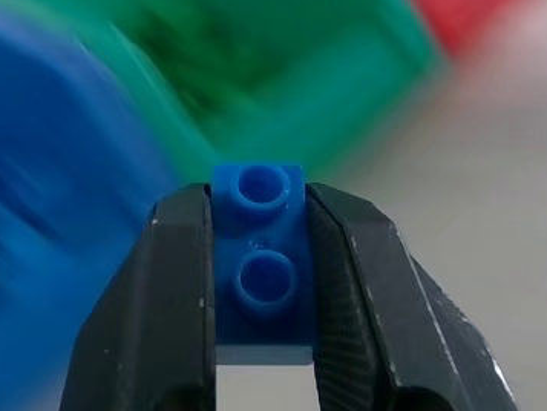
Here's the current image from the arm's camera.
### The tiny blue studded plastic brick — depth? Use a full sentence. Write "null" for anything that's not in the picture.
The depth at the tiny blue studded plastic brick is 3.3 inches.

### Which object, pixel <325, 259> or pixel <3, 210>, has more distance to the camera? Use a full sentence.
As for pixel <325, 259> and pixel <3, 210>, the farther away is pixel <3, 210>.

